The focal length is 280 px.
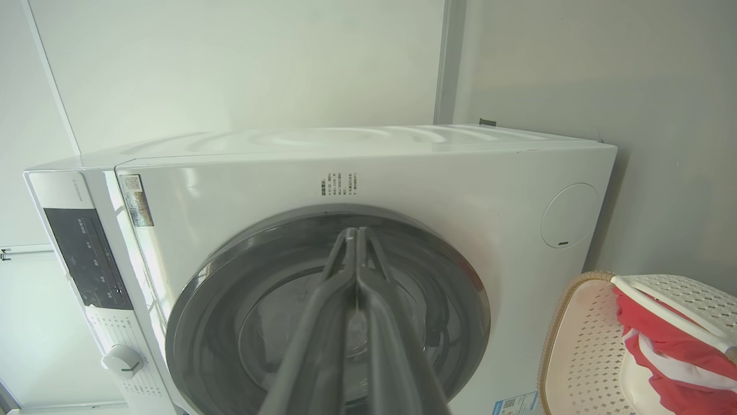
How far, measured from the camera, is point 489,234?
0.45 meters

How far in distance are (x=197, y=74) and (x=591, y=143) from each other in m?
0.98

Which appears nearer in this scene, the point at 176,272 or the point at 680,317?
the point at 680,317

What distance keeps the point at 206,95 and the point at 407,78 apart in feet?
2.04

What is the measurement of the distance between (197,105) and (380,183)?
76.0cm

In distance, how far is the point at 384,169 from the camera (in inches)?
15.12

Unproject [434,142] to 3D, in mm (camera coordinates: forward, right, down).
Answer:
(473, 109, -146)

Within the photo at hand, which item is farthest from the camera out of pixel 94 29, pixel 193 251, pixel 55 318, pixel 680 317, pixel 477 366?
pixel 55 318

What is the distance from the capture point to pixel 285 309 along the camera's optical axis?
455 mm

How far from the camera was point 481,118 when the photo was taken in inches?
34.56

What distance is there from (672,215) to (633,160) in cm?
10.5

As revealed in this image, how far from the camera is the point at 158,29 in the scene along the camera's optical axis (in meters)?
0.74

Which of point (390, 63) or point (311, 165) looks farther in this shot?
point (390, 63)

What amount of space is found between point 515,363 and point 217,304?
571 millimetres

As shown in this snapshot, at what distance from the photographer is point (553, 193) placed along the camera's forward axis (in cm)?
44.1

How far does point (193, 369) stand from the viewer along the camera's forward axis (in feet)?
1.38

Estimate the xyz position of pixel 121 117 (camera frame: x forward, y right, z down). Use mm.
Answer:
(811, -733, -332)

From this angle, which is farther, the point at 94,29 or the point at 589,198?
the point at 94,29

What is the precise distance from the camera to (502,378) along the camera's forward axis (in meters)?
0.59

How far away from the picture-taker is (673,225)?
386mm

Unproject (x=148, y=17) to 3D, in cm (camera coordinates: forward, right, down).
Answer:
(72.4, -59.0, -56.9)

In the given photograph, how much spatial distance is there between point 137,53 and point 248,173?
29.59 inches

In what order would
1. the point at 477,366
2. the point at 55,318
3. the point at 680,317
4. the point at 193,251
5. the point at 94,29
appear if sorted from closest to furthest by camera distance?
the point at 680,317
the point at 193,251
the point at 477,366
the point at 94,29
the point at 55,318
